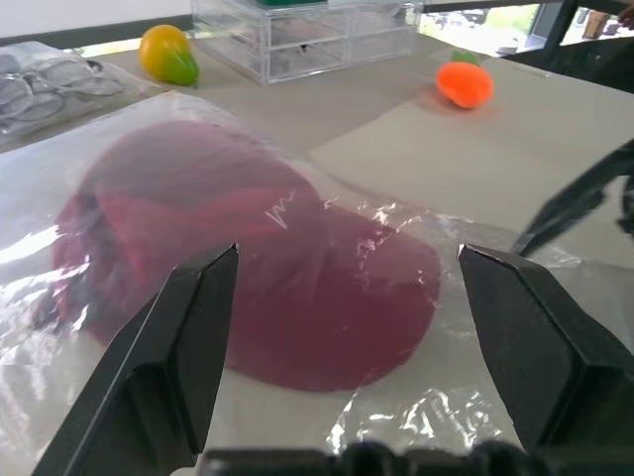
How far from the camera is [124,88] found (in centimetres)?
40.0

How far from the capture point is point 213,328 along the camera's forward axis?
0.260ft

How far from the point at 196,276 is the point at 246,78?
1.560 feet

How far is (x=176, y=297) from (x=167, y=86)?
0.445m

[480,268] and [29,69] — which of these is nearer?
[480,268]

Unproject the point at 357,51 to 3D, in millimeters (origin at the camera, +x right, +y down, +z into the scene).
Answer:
(56, -272, 554)

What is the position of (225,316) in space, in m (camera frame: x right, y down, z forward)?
(-0.021, 0.018, 0.089)

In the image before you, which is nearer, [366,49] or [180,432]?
[180,432]

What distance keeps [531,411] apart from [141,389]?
6.8cm

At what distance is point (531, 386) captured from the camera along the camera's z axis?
0.071 m

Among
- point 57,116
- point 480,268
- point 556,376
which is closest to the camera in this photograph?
point 556,376

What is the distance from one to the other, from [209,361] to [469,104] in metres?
0.471

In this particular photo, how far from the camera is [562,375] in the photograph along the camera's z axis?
0.210 ft

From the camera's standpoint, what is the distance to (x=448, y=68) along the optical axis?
0.467 meters

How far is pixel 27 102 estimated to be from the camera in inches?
13.59

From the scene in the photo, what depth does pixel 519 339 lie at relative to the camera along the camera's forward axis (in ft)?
0.248

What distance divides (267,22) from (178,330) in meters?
0.463

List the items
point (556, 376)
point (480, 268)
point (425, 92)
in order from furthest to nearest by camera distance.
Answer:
point (425, 92) > point (480, 268) > point (556, 376)

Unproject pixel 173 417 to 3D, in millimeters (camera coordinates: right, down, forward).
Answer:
(-24, 30, 65)

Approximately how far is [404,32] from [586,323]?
0.636 m

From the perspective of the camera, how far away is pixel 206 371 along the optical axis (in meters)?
0.075

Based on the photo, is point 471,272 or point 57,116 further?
point 57,116

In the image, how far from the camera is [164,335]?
64 millimetres
